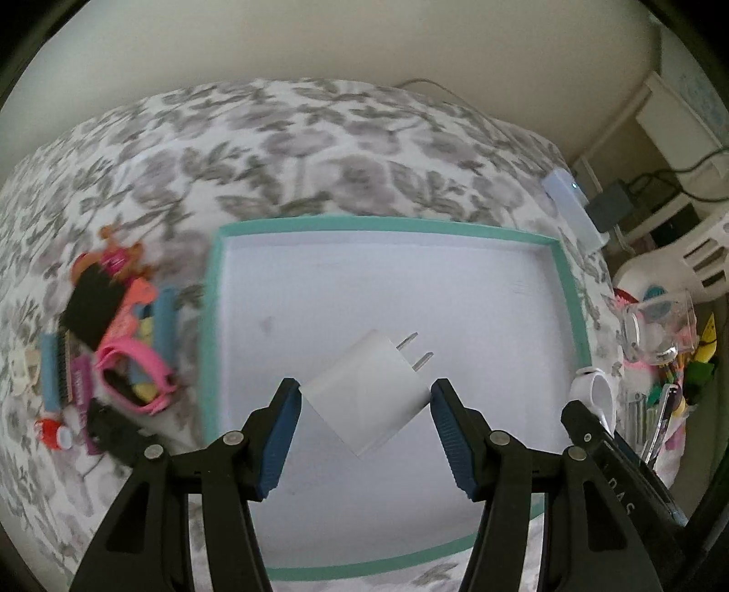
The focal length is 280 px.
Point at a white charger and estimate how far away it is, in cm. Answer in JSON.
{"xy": [370, 393], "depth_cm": 10.7}
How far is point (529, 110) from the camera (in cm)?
31.4
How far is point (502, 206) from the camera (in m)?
0.249
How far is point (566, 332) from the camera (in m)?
0.211
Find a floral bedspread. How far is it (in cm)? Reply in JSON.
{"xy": [171, 167], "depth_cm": 20.3}
